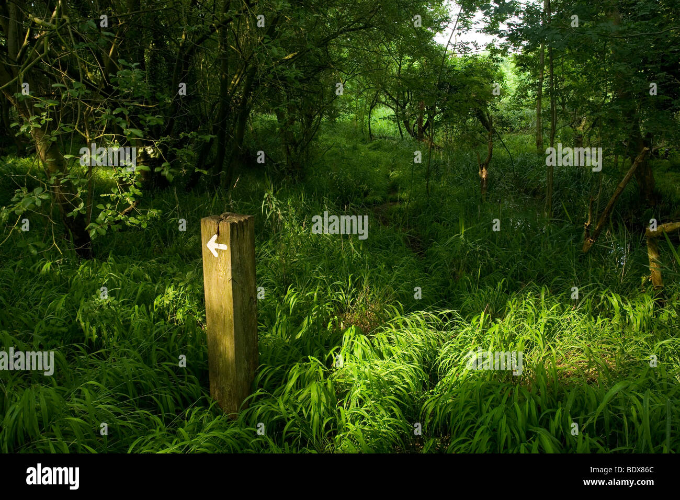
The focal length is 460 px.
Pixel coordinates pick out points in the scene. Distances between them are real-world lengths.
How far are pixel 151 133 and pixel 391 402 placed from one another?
4679mm

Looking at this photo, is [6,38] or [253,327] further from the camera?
[6,38]

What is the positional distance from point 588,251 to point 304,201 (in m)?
3.08

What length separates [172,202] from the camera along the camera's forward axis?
5453mm

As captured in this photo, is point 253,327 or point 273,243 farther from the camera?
point 273,243

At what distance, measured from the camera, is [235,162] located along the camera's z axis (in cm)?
597

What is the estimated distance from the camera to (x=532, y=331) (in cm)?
326

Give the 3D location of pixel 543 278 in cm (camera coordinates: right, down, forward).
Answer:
(191, 27, 436)

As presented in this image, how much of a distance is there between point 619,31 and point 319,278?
3356 millimetres

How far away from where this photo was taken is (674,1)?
4.41 m

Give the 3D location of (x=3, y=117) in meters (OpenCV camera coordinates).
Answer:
(-5.13, -2.01, 7.08)

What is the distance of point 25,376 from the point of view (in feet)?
9.27

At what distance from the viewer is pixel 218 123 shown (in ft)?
19.0

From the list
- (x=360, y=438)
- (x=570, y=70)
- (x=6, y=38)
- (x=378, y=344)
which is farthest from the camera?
(x=570, y=70)

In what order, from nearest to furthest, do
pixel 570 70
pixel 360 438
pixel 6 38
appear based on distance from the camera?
pixel 360 438 → pixel 6 38 → pixel 570 70

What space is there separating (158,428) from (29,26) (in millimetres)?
3373

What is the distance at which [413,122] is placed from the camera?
38.0 feet

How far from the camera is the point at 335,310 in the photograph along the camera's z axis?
12.4 ft

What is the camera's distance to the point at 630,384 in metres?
2.61

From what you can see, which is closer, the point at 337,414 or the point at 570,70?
the point at 337,414

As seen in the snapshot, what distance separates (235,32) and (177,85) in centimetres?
91

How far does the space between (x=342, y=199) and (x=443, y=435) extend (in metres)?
4.34

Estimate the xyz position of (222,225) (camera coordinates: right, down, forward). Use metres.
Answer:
(-0.59, -0.12, 2.31)
